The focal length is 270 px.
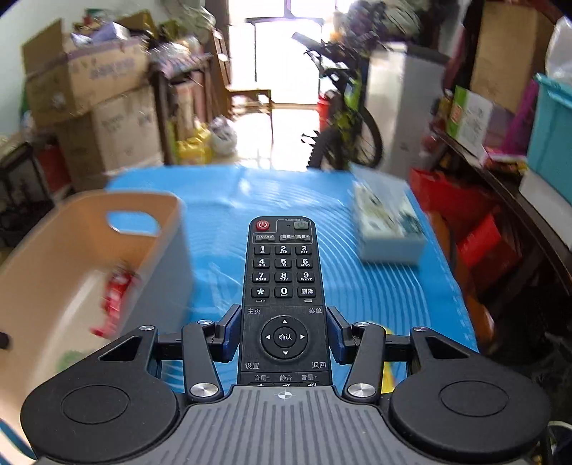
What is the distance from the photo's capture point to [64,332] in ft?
0.81

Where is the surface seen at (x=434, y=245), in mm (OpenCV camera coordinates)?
(241, -9, 382)

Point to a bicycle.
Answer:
(343, 114)

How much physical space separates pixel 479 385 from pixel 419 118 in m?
1.43

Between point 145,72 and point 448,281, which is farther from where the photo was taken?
point 145,72

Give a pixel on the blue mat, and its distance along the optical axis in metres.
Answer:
(358,293), 0.315 metres

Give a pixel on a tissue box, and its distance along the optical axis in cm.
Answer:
[388, 229], 32.4 cm

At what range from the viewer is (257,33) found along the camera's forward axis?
2191mm

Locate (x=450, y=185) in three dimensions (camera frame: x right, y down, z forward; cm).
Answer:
(64.3, -25.6, 87.0)

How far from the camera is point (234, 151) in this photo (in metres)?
1.73

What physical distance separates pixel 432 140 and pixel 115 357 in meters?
1.35

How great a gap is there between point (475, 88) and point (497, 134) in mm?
233

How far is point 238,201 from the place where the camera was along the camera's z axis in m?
0.46

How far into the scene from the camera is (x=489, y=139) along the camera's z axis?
63.5 cm

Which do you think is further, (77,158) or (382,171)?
(382,171)

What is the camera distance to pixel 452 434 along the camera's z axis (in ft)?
0.12

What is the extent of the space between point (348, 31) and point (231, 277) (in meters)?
1.99

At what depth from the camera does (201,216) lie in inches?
16.88

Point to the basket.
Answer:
(64, 272)

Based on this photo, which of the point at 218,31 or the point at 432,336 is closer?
the point at 432,336

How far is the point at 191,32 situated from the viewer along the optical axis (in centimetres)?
119.4

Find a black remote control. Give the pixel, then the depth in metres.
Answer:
[282,283], 0.128 metres
